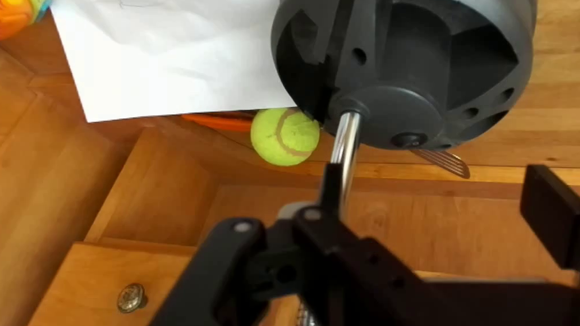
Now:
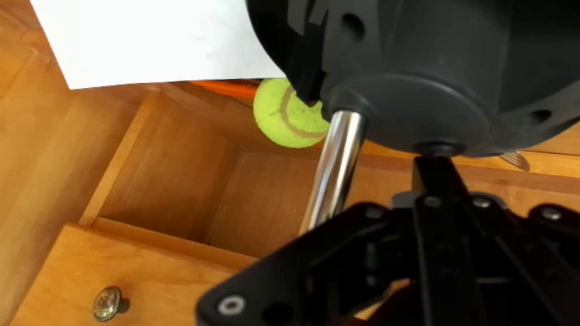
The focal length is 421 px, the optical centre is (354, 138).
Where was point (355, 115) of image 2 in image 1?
[357, 114]
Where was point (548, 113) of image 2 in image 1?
[476, 110]
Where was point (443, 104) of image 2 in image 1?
[412, 104]
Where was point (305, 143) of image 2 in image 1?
[294, 160]
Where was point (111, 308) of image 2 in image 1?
[135, 300]
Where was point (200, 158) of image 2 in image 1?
[186, 189]
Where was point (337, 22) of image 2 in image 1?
[349, 53]
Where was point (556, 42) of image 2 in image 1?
[478, 67]
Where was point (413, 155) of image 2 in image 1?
[377, 175]
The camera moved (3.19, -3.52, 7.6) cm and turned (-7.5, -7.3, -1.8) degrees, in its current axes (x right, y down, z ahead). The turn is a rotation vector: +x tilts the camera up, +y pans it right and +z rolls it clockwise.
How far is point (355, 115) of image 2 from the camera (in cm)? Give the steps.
In image 1: (357, 114)
Lens distortion: small
With the camera's turn undone = (357, 114) rotated by (7.5, 7.3, 1.8) degrees = (413, 58)
Shift in x = 413 − 355 = 58 px
Pixels from centre = 413 − 354 = 59 px
Depth = (focal length × move right − pixels from centre × move ahead) / shift = (421 × 3.19 − 59 × 7.6) / 58 = (1342.99 − 448.4) / 58 = 894.59 / 58 = 15.4 cm
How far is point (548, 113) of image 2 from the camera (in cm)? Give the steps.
In image 1: (476, 110)
Lens distortion: small
With the camera's turn undone = (476, 110) rotated by (7.5, 7.3, 1.8) degrees = (541, 56)
Shift in y = 56 − 113 = -57 px
Pixels from centre = 56 − 138 = -82 px
Depth = (focal length × move down − pixels from centre × move ahead) / shift = (421 × (-3.52) − (-82) × 7.6) / (-57) = (-1481.92 − (-623.2)) / (-57) = -858.72 / (-57) = 15.1 cm
